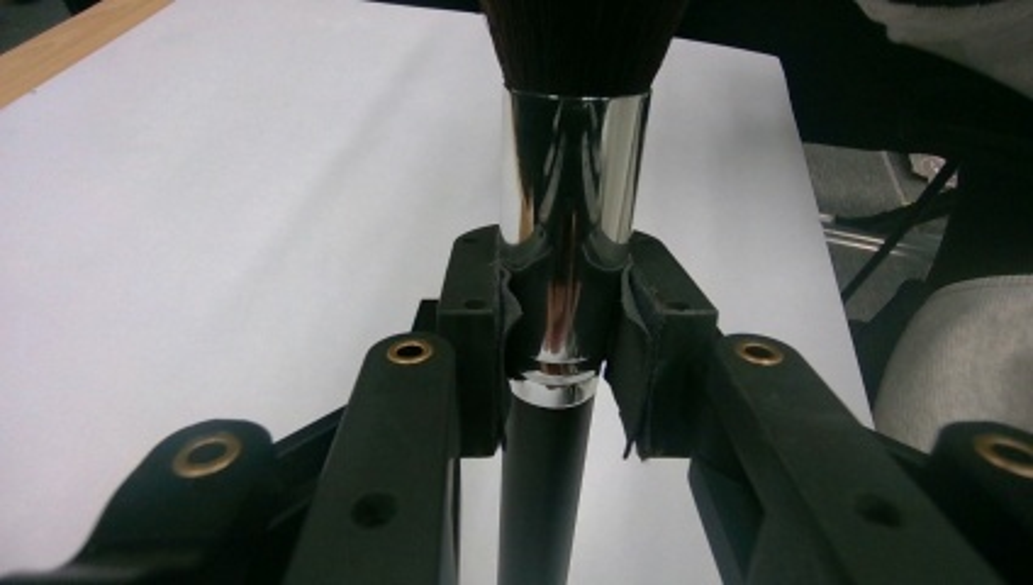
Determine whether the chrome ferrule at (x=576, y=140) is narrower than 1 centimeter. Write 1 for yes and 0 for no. 0
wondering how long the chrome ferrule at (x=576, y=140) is 5.1 centimeters, roughly.
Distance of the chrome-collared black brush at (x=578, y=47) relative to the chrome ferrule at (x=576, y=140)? The distance is about 1.2 centimeters.
